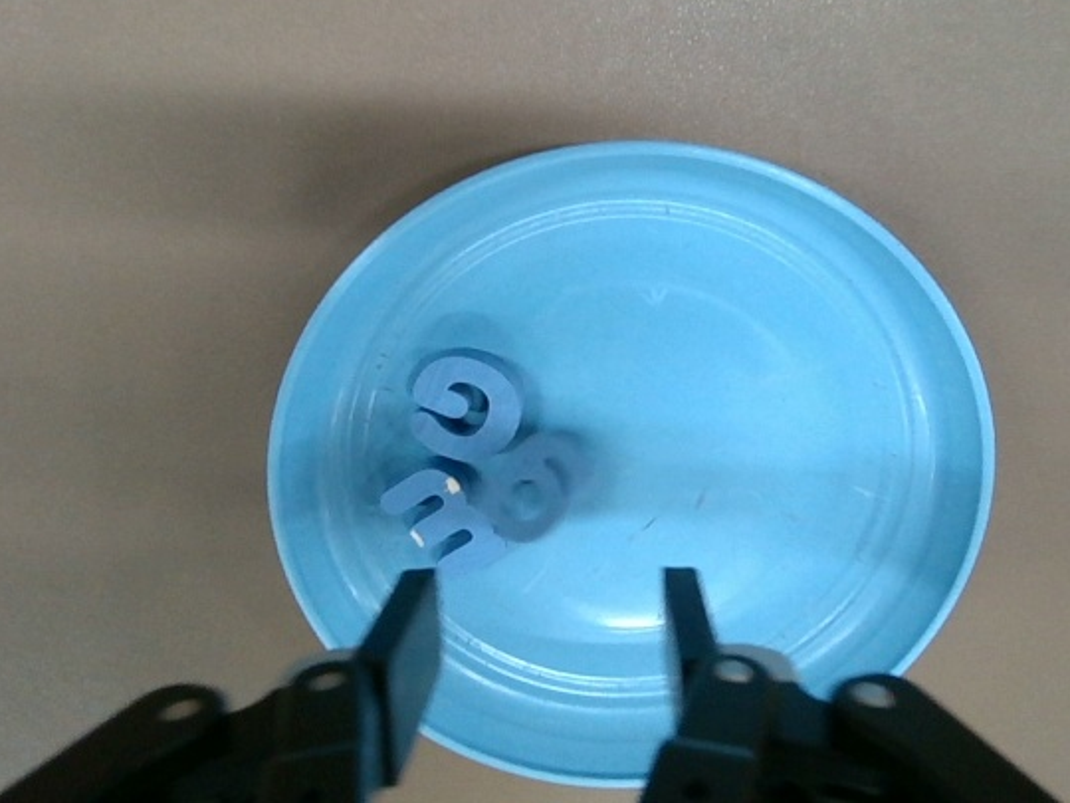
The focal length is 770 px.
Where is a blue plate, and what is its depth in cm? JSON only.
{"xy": [749, 371], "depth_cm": 21.8}
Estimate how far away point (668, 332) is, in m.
0.215
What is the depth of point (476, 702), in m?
0.238
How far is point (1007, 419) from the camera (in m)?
0.228
